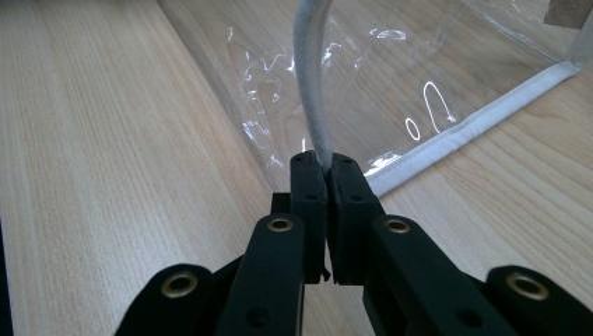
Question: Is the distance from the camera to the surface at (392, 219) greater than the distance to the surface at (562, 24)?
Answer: No

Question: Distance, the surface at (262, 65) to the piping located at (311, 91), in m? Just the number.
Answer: 0.105

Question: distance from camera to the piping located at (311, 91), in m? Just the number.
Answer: 0.094

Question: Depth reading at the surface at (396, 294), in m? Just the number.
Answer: 0.059

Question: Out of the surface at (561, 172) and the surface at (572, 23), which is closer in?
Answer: surface at (561, 172)

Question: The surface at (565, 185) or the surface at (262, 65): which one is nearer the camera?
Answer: surface at (565, 185)

